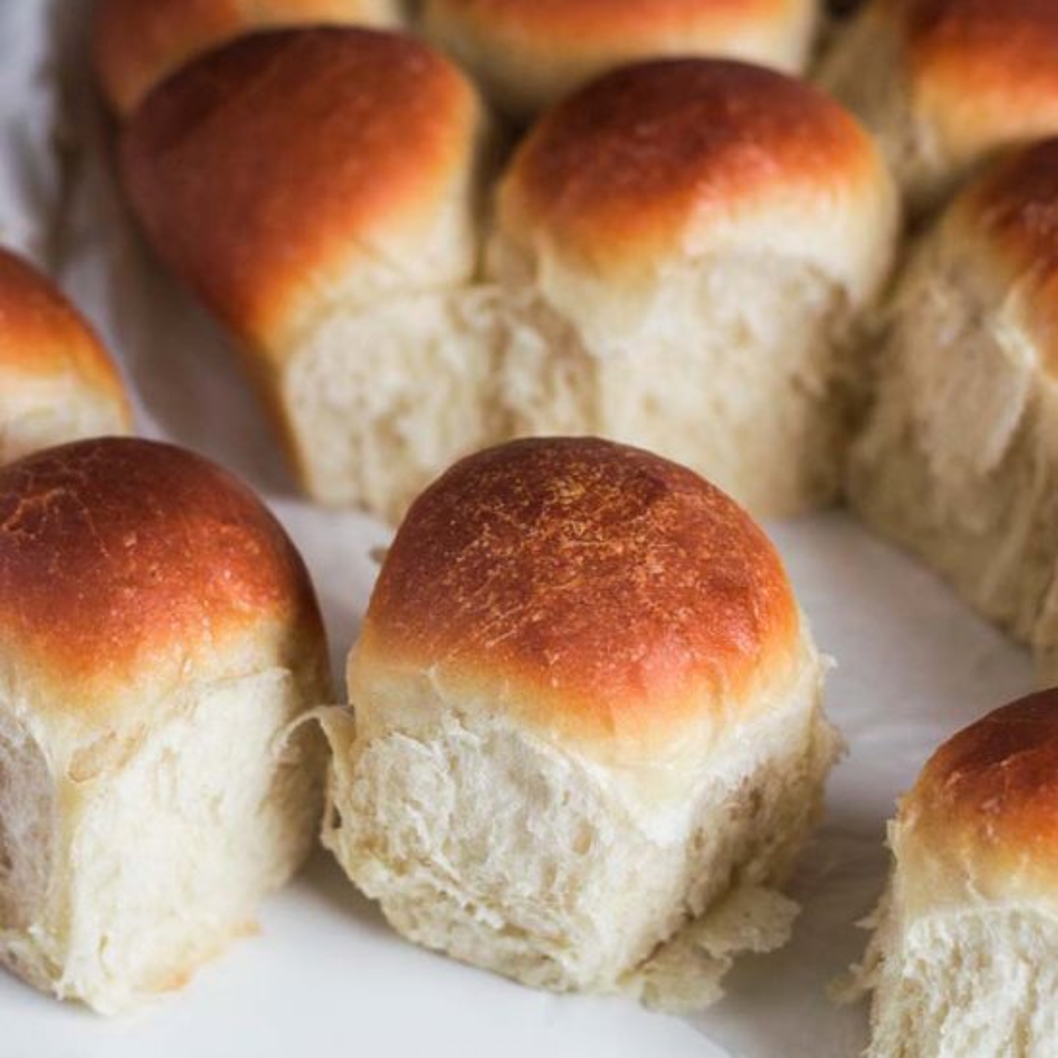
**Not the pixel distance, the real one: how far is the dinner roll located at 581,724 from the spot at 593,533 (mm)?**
26 mm

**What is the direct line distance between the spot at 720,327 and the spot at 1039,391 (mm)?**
51 mm

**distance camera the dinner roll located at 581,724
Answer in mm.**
310 mm

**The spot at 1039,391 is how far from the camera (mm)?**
374 mm

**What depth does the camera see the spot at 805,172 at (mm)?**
390 mm

